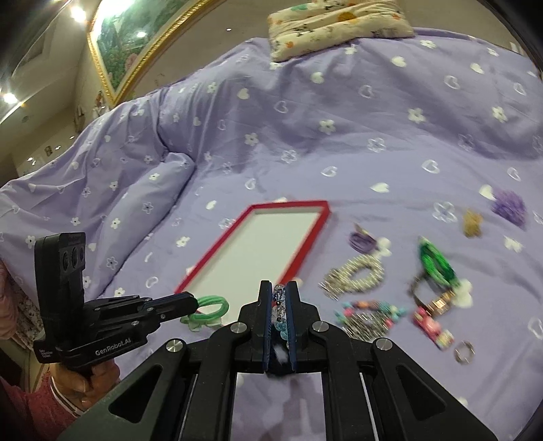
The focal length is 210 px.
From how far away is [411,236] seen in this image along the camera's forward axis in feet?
0.89

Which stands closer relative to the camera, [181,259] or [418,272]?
[418,272]

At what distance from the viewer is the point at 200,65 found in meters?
0.70

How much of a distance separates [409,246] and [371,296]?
3.90 inches

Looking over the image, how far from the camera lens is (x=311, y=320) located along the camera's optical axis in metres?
0.08

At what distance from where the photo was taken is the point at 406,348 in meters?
0.17

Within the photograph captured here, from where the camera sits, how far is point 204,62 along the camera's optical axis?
2.244 ft

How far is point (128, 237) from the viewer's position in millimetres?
606

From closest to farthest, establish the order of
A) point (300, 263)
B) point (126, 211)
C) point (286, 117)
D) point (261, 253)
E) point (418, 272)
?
point (418, 272), point (300, 263), point (261, 253), point (286, 117), point (126, 211)

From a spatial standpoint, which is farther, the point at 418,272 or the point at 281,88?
the point at 281,88

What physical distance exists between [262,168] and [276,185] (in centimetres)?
8.9

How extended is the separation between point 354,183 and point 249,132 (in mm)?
373

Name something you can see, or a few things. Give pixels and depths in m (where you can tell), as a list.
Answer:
- pale green translucent hair tie [209,309]
- lilac flower-print bedspread [339,136]: 0.493 m

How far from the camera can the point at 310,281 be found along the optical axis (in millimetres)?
298

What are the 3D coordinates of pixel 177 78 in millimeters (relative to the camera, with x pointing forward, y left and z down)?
(793, 525, -824)

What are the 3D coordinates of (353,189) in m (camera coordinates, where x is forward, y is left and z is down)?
(0.406, -0.161, -0.090)

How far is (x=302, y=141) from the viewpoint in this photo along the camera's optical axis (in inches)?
21.29

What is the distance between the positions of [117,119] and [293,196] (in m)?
0.96
